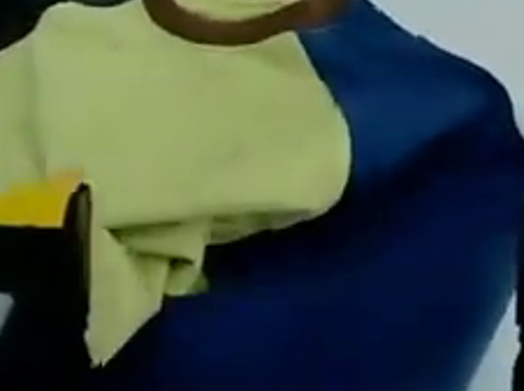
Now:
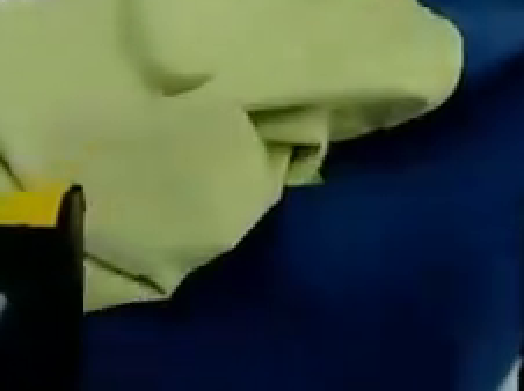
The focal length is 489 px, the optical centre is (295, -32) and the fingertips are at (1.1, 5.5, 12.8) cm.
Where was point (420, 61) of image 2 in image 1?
[304, 165]
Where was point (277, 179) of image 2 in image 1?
[154, 290]
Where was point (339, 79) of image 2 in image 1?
[218, 185]
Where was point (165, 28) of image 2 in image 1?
[59, 117]
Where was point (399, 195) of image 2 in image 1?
[288, 301]
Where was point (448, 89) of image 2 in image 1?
[335, 194]
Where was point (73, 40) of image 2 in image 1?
out of view
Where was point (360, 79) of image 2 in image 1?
[239, 185]
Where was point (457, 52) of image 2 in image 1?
[345, 151]
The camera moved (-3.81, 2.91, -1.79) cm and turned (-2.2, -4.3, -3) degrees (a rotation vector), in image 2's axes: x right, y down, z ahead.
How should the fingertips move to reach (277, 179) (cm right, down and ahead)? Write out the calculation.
Match in image 1: (154, 290)
Lens distortion: too large to triangulate
Depth ≈ 16.3 cm
Right of the camera ≈ -0.7 cm
Down from the camera ≈ 7.6 cm
From the fingertips = (right, down, depth) − fingertips = (-0.7, 7.6, 16.3) − (1.1, 5.5, 12.8) = (-1.8, 2.1, 3.5) cm
Between the fingers? no
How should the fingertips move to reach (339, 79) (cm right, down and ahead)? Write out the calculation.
Match in image 1: (218, 185)
Lens distortion: too large to triangulate
Depth ≈ 17.8 cm
Right of the camera ≈ 1.6 cm
Down from the camera ≈ 4.2 cm
From the fingertips = (right, down, depth) − fingertips = (1.6, 4.2, 17.8) − (1.1, 5.5, 12.8) = (0.5, -1.3, 5.0) cm
Between the fingers? no
